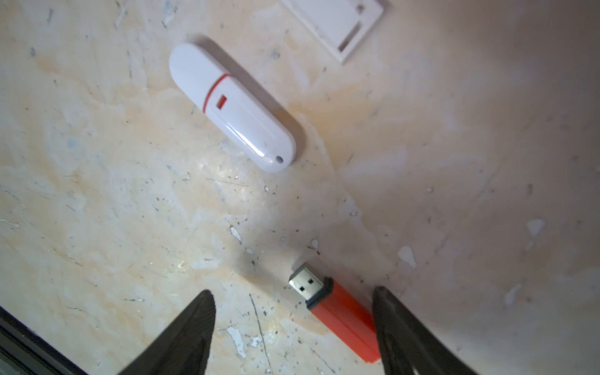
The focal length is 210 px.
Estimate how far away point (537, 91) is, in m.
0.066
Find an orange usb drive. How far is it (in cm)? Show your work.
Location: (332, 305)
Endpoints: (326, 326), (353, 297)
Apparent size = √((353 − 326)² + (326 − 297)²) = 40 px
True size ≈ 1.7 cm
Distance from the camera = focal length × true size ÷ apparent size = 210 × 1.7 ÷ 40 = 8.9 cm
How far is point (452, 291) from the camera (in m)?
0.089
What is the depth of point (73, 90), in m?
0.104
